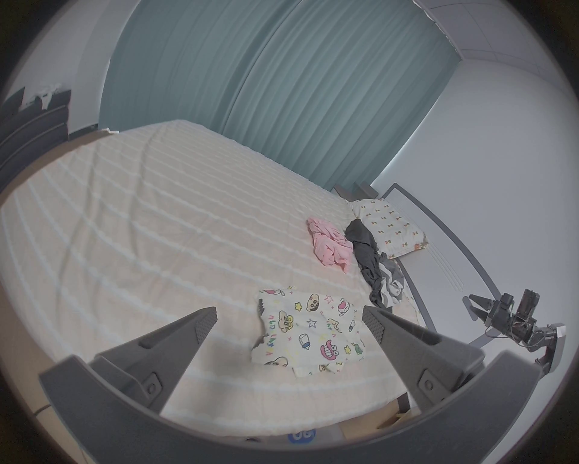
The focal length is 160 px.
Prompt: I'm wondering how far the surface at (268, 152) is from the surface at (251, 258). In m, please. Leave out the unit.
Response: 1.300

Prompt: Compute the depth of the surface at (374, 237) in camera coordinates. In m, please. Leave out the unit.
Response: 1.002

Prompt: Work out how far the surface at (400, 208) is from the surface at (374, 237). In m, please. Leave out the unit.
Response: 0.527

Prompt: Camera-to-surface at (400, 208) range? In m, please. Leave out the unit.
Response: 1.220

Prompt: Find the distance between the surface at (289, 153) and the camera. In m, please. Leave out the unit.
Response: 1.429

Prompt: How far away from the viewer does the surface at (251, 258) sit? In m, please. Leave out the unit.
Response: 0.420

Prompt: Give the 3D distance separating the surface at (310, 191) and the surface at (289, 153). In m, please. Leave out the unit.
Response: 0.577

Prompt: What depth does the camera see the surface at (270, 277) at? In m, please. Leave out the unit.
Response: 0.406

